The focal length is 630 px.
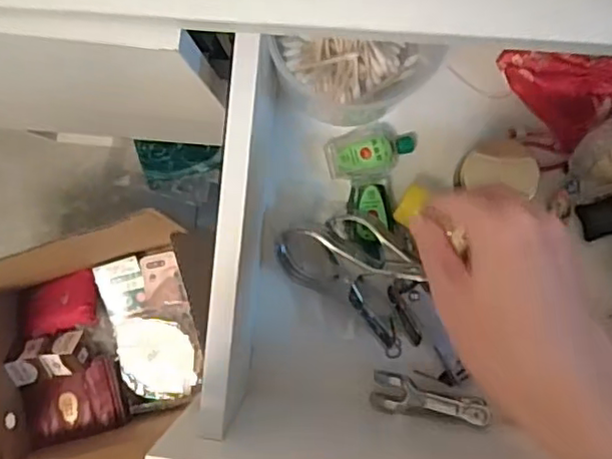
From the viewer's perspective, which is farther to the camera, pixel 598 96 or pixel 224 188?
pixel 598 96

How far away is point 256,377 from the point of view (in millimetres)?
473

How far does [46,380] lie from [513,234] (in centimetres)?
86.9

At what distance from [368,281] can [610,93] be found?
8.65 inches

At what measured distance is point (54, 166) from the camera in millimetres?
1124

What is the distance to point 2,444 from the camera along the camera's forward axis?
866 mm

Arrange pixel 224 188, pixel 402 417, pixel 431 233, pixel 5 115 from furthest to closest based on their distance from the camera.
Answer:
1. pixel 5 115
2. pixel 402 417
3. pixel 224 188
4. pixel 431 233

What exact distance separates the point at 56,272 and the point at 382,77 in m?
0.64

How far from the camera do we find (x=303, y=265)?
18.42 inches

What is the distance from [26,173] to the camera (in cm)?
110.8

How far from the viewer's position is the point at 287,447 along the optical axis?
0.47 meters

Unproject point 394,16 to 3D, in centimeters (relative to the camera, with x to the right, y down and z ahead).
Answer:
(4.5, -10.9, 32.6)

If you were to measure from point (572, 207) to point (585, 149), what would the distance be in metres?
0.04

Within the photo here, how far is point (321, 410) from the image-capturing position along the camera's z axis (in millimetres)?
472

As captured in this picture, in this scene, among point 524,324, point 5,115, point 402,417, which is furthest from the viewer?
point 5,115

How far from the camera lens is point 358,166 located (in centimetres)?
46.9

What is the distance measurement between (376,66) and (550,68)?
0.444ft

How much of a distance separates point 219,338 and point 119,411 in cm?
68.8

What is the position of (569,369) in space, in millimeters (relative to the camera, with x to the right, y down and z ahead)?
(104, 55, 256)

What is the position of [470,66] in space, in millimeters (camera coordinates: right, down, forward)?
(124, -123, 484)

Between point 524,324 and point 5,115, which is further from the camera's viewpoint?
point 5,115

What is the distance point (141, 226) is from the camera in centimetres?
99.2

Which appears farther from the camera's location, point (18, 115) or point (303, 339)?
point (18, 115)
